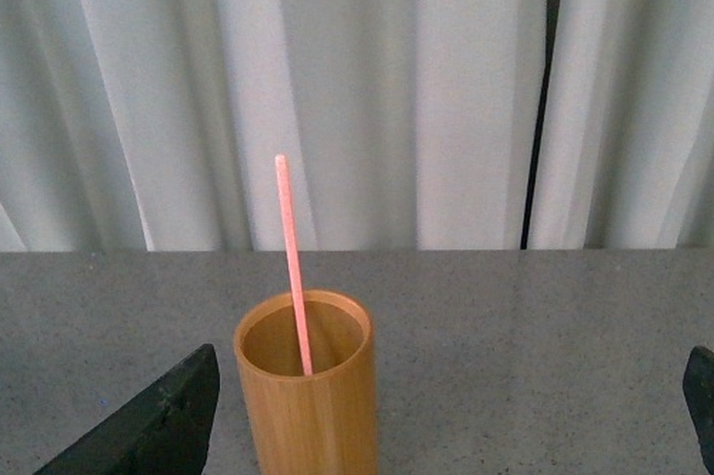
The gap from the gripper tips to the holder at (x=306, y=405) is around 22.7 cm.
